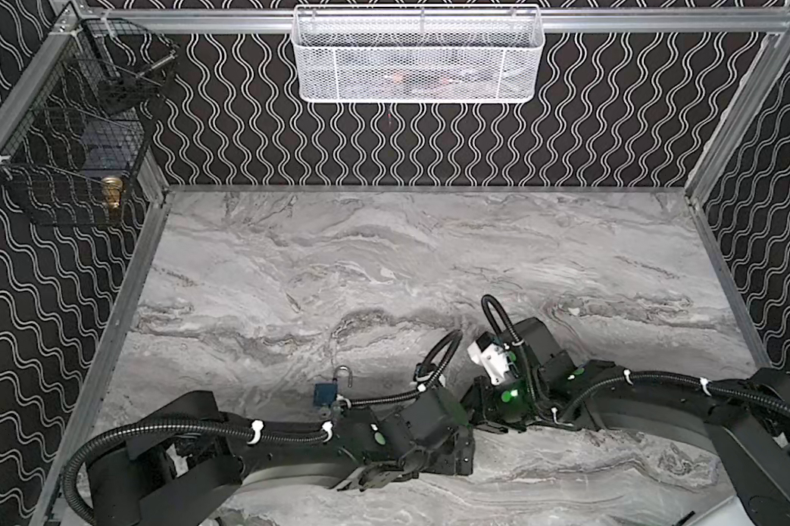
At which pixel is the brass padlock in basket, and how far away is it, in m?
(112, 185), 0.826 m
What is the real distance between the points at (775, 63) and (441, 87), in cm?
59.9
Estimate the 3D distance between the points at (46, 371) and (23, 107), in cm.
39.9
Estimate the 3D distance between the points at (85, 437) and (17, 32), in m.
0.626
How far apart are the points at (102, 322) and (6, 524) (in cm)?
36.5
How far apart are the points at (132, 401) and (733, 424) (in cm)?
85.3
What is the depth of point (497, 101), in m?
0.928
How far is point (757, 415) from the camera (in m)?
0.510
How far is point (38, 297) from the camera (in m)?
0.858
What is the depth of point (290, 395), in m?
0.933
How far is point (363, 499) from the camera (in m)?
0.831
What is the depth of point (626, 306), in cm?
104.4
